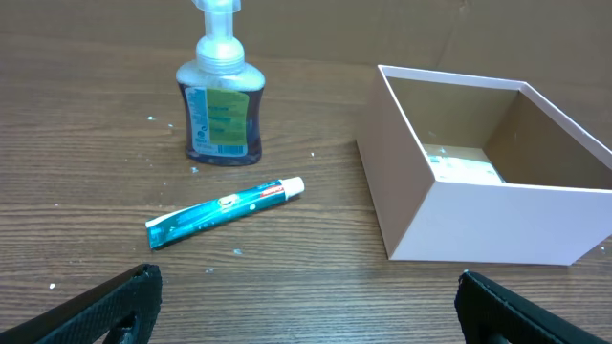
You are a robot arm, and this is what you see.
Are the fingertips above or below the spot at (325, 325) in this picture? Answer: Above.
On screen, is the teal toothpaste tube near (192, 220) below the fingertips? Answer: No.
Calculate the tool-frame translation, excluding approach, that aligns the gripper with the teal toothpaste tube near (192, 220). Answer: Left by 9.9 centimetres; down by 8.3 centimetres.
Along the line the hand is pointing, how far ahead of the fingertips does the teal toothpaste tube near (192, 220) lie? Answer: 15.2 centimetres.
